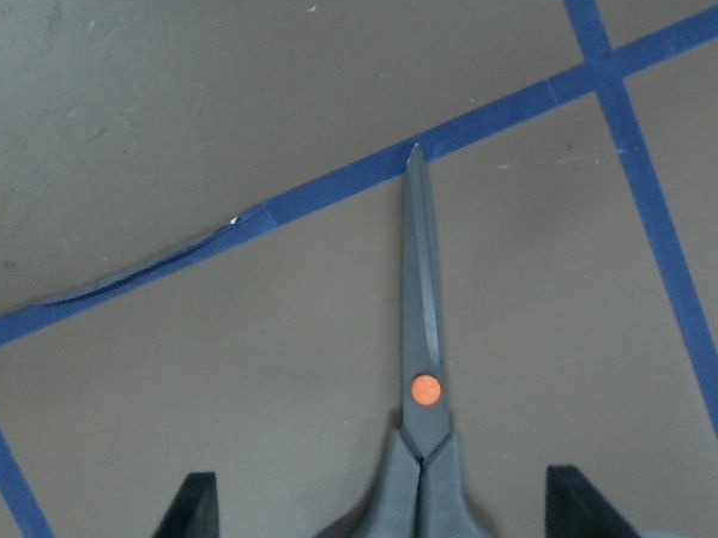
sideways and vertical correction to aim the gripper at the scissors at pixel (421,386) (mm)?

16 millimeters right / 20 millimeters up

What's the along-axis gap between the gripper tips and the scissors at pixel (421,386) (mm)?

29 millimeters

